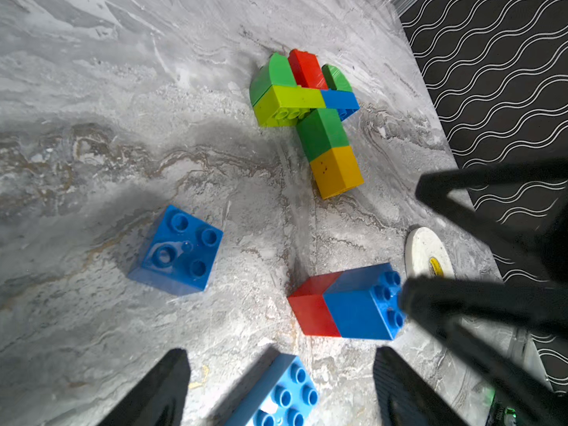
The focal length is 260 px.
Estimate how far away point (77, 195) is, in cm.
14.1
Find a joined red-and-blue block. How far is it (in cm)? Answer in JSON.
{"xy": [343, 303], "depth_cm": 16.8}
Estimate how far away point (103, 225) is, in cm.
14.4
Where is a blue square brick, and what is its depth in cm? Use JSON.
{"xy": [176, 258], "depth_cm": 12.6}
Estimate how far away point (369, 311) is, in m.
0.157
